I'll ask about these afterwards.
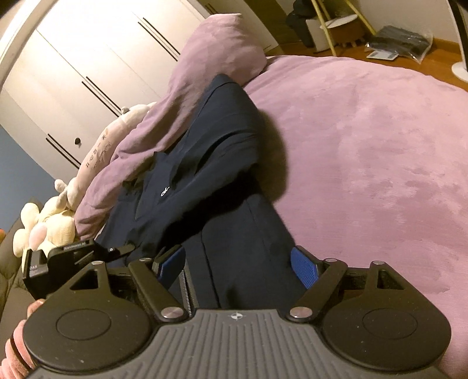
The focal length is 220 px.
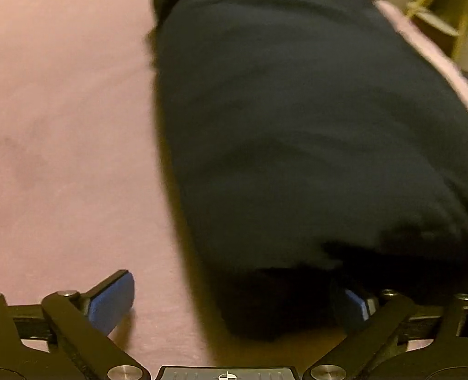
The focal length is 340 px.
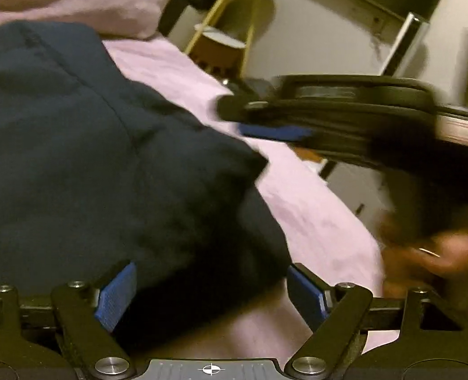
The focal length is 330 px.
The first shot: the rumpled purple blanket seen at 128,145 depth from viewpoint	66.4cm
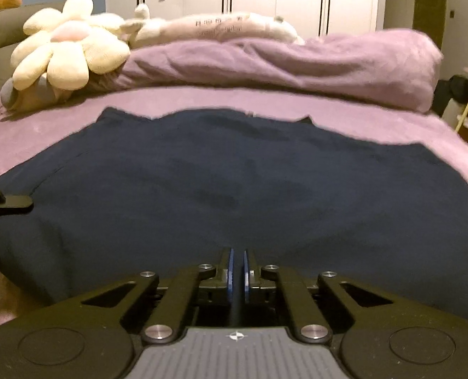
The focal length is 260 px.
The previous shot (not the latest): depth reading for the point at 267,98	16.8cm
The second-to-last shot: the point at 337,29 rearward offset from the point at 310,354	178.6cm
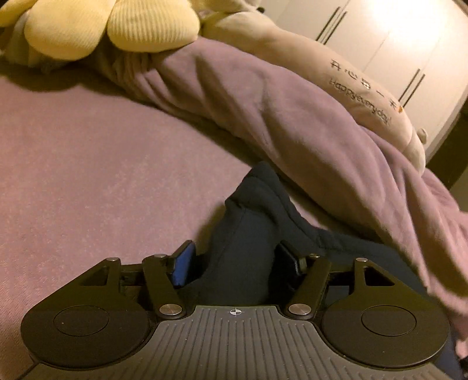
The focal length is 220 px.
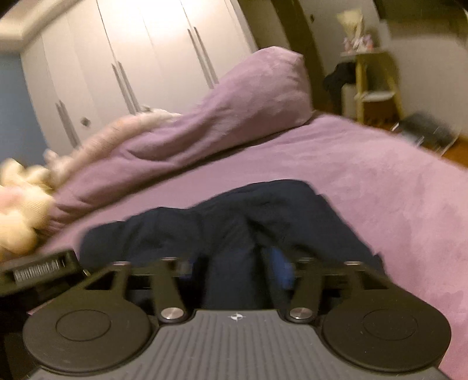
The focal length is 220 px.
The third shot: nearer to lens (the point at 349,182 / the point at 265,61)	The point at 349,182
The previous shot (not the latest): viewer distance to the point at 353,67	33.8cm
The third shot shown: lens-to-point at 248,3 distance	218.1cm
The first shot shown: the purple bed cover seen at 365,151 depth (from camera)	18.0cm
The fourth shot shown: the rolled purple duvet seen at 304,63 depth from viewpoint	63.1cm
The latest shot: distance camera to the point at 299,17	227.8cm
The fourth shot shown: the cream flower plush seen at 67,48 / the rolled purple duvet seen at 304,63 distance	72.7cm
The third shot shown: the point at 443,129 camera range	11.9cm
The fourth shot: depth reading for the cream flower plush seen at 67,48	63.0cm
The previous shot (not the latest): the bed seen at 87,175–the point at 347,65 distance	44.8cm
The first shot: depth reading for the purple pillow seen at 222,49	50.4cm
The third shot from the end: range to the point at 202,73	70.5cm
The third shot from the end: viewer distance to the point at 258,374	4.4cm
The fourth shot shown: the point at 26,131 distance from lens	52.4cm
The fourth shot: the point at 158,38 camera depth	78.7cm
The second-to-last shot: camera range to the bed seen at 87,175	15.9cm
